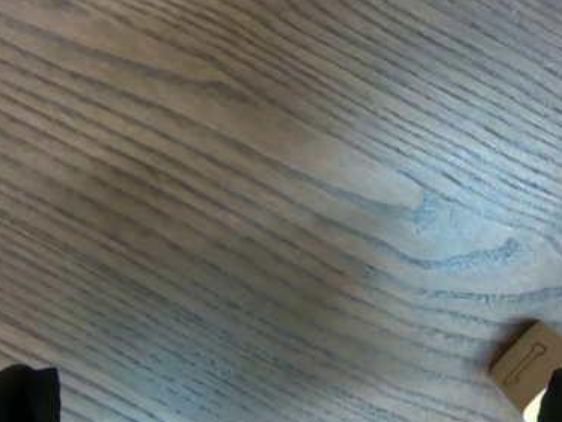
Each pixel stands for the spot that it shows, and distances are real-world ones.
- the spot at pixel (390, 348) ↔ the spot at pixel (461, 350) distance: 1.0 inches
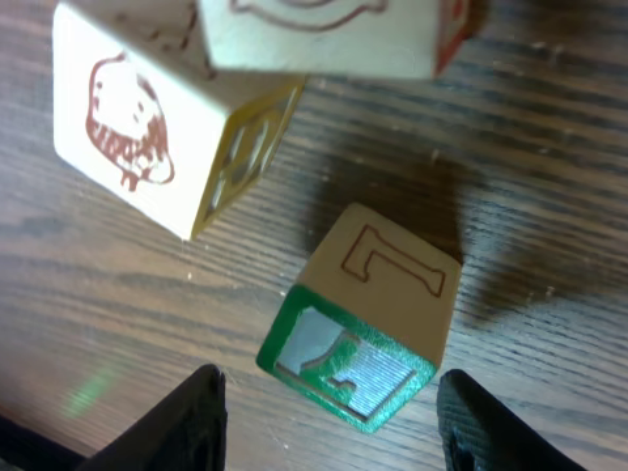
- the spot at pixel (42, 144) ↔ the spot at pixel (369, 122) distance: 4.0 inches
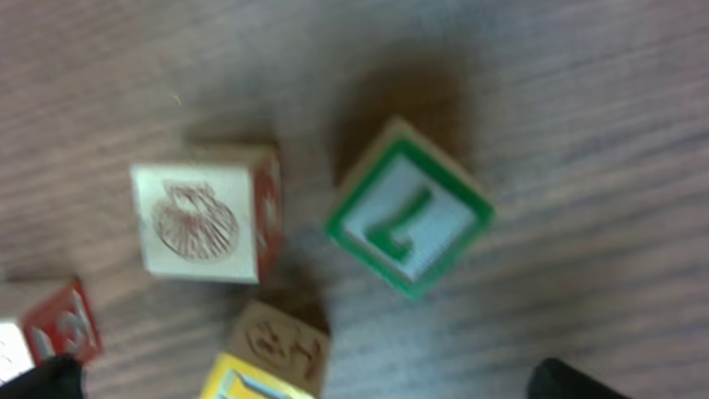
- the spot at pixel (606, 102) ↔ the spot at pixel (299, 75) distance: 3.2 inches
